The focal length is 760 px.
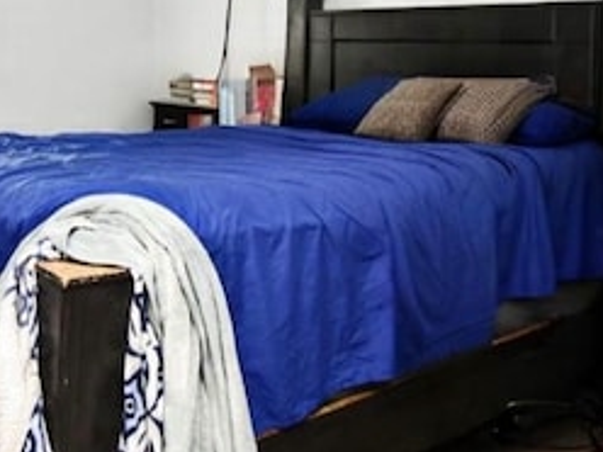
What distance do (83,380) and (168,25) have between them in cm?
388

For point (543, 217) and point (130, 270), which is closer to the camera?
point (130, 270)

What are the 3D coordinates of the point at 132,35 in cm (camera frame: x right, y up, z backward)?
(-110, 125, -476)

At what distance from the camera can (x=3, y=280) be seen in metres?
1.38

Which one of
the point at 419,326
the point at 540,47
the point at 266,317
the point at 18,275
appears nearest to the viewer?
the point at 18,275

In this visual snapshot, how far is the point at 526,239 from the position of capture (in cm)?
245

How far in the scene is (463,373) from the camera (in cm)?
225

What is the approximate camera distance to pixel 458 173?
7.35 feet

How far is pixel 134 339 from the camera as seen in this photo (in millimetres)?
1361

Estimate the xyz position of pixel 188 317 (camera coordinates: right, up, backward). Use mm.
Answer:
(-212, -164, -1404)

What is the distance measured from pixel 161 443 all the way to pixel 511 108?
1950 mm

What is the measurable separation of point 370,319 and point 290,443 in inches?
13.2

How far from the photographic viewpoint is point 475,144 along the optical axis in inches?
107

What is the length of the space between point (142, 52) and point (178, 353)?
3802mm

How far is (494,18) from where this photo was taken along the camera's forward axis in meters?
3.30

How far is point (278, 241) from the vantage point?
1.64 metres

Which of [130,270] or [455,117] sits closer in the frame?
[130,270]

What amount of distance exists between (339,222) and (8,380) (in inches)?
32.0

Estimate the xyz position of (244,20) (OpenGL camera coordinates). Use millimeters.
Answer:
(-340, 1210, -4388)

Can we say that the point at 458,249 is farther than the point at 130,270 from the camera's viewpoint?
Yes

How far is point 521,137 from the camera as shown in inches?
112

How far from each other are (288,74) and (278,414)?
2.65m

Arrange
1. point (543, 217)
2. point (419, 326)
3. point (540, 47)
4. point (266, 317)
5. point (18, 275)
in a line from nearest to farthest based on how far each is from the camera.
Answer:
1. point (18, 275)
2. point (266, 317)
3. point (419, 326)
4. point (543, 217)
5. point (540, 47)
